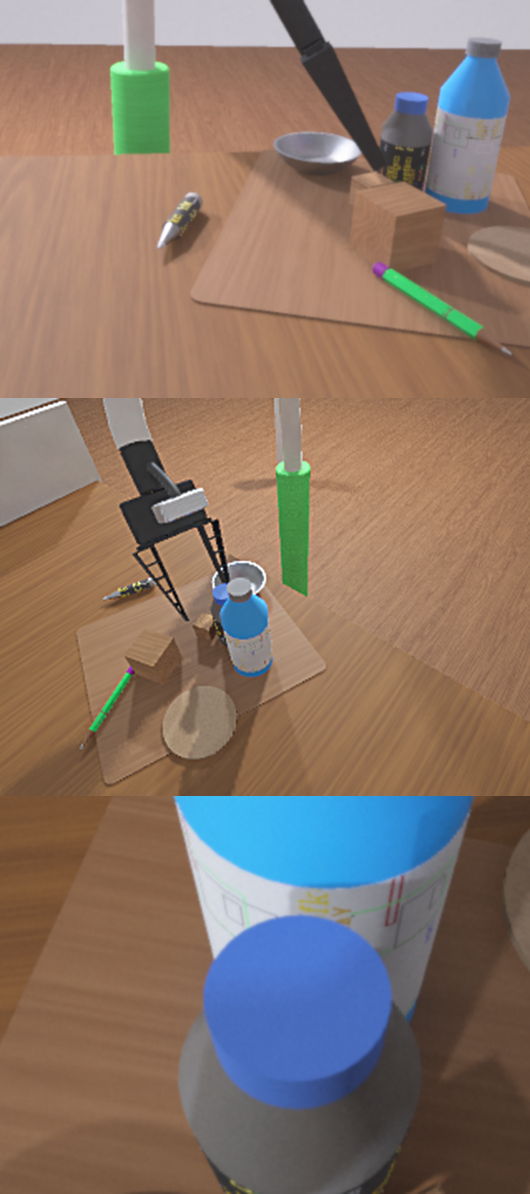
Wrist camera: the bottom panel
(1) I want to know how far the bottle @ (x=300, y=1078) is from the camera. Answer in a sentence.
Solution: That's 4.2 inches.
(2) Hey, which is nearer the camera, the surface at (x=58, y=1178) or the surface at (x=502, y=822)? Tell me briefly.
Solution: Should be the surface at (x=58, y=1178).
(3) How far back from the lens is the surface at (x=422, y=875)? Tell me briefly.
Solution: Looks like 5.4 inches.
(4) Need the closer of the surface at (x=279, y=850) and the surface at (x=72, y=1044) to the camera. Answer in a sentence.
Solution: The surface at (x=279, y=850) is nearer the lens.
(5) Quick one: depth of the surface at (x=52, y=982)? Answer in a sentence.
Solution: The camera is 9.4 inches from the surface at (x=52, y=982).
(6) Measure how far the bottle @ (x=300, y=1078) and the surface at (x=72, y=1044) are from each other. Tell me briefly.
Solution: Somewhere around 5.4 inches.
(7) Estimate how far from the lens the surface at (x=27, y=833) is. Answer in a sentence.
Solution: Its depth is about 10.6 inches.
